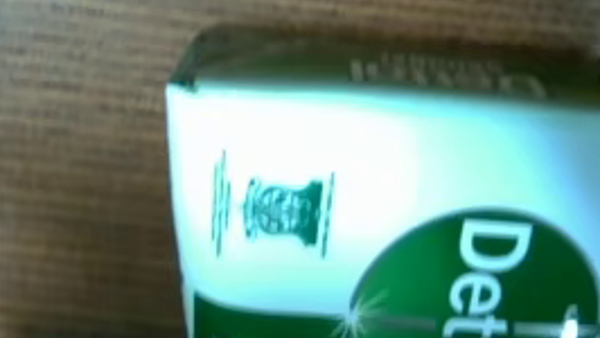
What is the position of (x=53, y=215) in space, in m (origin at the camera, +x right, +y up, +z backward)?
(-0.038, -0.007, -0.111)

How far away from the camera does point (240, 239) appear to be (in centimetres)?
7.9

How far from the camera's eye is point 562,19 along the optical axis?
0.10 metres

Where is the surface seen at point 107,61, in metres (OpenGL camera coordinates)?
(-0.027, 0.015, -0.101)

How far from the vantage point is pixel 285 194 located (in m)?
0.08

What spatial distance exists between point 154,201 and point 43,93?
0.074 ft

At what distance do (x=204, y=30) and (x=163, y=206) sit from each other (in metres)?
0.03

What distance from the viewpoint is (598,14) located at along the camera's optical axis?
9.8 centimetres

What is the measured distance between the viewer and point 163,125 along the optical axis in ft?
0.34

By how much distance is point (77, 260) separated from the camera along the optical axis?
114mm

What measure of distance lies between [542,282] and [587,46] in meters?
0.04

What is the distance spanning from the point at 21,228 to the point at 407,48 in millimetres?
64

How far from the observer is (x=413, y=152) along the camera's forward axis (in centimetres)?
7.6

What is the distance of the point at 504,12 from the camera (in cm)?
9.8

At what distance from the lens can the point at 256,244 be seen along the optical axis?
7.9cm

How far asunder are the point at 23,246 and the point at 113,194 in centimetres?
1.8

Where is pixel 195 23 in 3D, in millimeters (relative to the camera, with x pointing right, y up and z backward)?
(-14, 20, -99)
